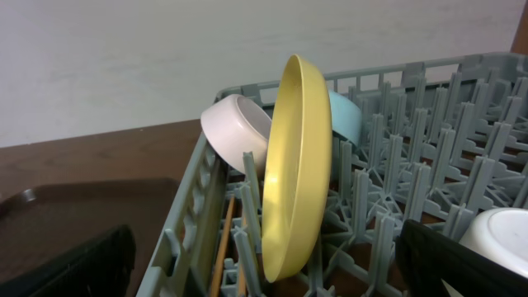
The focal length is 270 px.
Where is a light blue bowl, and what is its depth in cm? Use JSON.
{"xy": [345, 110], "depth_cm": 33.2}
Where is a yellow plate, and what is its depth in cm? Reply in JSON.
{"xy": [310, 172], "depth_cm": 14.4}
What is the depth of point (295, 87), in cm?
26.2
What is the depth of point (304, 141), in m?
0.147
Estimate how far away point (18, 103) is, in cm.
58.7
